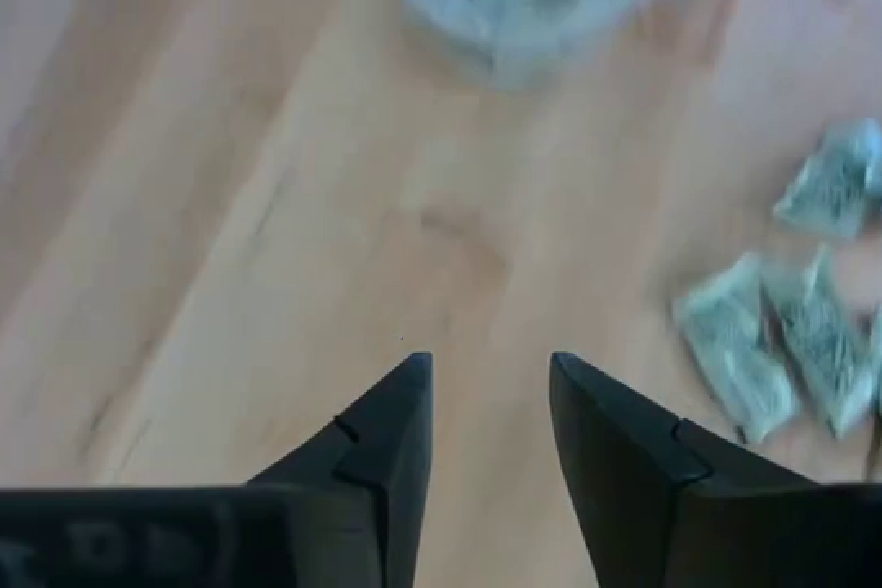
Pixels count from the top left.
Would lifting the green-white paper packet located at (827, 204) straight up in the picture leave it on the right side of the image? yes
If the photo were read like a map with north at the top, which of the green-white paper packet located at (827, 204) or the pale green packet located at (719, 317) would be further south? the pale green packet
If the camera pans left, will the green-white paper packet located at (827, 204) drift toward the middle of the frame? no
